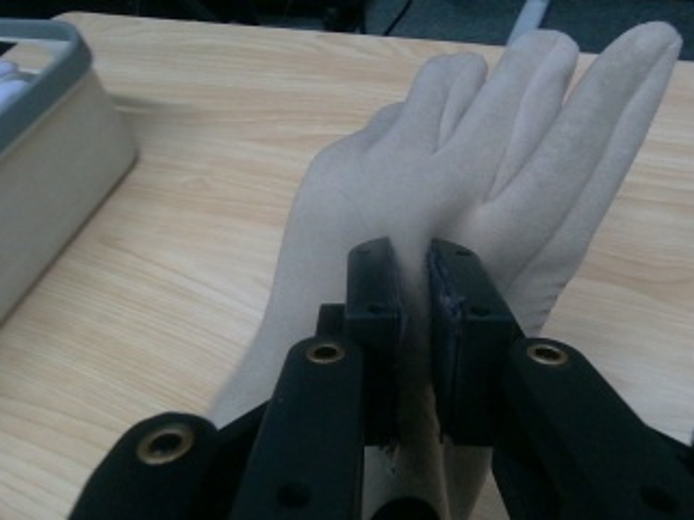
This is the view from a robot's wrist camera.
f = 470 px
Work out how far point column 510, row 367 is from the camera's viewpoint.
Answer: 7.0 centimetres
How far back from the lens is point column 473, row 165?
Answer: 12.6 centimetres
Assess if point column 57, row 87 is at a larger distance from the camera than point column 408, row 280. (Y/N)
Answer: Y
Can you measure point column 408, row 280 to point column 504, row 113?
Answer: 5.8 centimetres
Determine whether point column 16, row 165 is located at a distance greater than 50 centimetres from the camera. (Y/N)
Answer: N
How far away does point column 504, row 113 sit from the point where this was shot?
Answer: 13.1 centimetres
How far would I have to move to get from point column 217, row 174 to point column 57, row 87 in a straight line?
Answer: 10.1 centimetres
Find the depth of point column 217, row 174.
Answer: 32.5 centimetres
